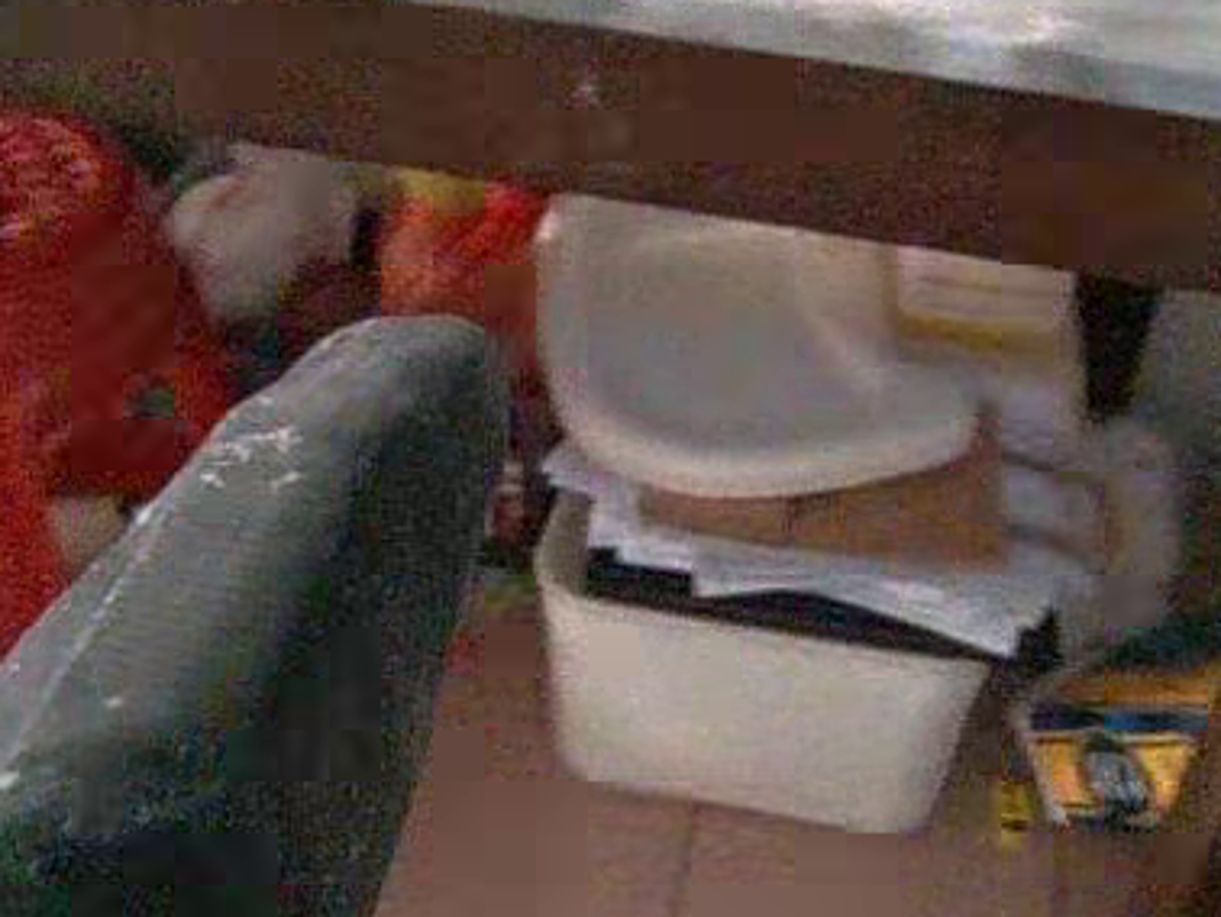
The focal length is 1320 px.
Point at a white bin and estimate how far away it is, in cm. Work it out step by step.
Position in the image: (805, 728)
Edges: (546, 623), (941, 784)
Size in the image = √((941 - 546)² + (784 - 623)²) = 427 px
True size ≈ 31.7 cm
Depth = focal length · true size / size in the image = 1320 · 31.7 / 427 = 98.0 cm
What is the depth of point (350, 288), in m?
1.123
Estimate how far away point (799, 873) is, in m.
0.980
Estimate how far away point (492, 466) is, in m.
0.097
